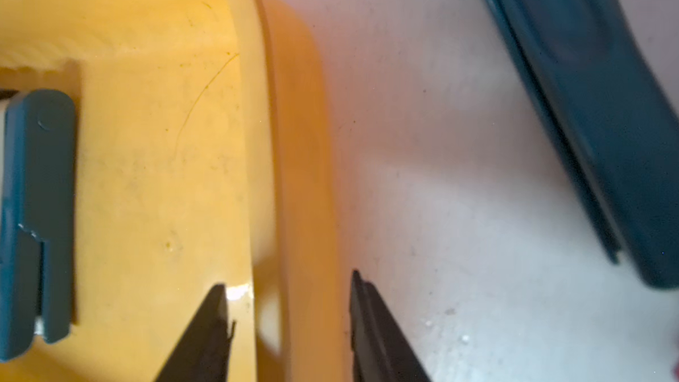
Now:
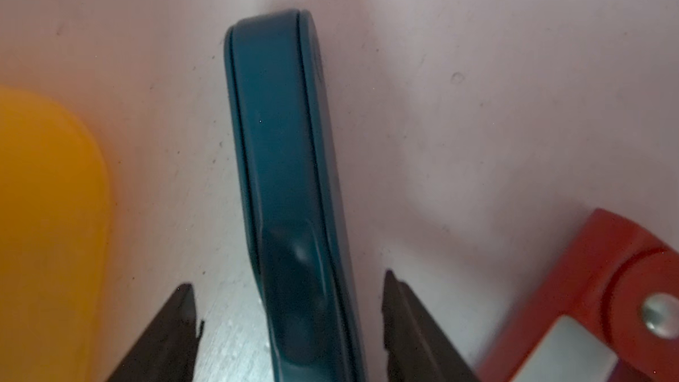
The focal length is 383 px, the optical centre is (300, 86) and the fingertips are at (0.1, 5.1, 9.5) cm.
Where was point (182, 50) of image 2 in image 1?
out of view
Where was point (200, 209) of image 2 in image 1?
[402, 34]
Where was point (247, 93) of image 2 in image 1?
out of view
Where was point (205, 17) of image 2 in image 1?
out of view
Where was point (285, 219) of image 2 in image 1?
out of view
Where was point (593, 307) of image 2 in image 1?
out of view
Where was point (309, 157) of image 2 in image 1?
out of view
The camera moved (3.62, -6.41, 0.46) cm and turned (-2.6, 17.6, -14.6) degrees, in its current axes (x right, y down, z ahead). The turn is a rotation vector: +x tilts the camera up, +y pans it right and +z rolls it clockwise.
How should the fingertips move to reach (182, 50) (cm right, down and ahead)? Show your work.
Same point in image 1: out of view, so can't triangulate
Depth ≈ 15.3 cm
Right of the camera = (x − centre x) × depth ÷ focal length = (182 − 300) × 15.3 ÷ 383 = -4.7 cm
Down from the camera = (y − centre y) × depth ÷ focal length = (50 − 86) × 15.3 ÷ 383 = -1.4 cm
Offset = (right, down, depth) − fingertips = (-4.7, -1.4, 15.3) − (0.1, 5.1, 9.5) = (-4.8, -6.5, 5.8) cm
Would closing now pinch that exact spot? no
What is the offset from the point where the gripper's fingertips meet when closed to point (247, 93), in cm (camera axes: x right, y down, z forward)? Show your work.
Same point in image 1: out of view, so can't triangulate
Depth ≈ 11.3 cm
Right of the camera = (x − centre x) × depth ÷ focal length = (247 − 300) × 11.3 ÷ 383 = -1.6 cm
Down from the camera = (y − centre y) × depth ÷ focal length = (93 − 86) × 11.3 ÷ 383 = 0.2 cm
Offset = (right, down, depth) − fingertips = (-1.6, 0.2, 11.3) − (0.1, 5.1, 9.5) = (-1.7, -4.9, 1.8) cm
Would closing now pinch that exact spot? no
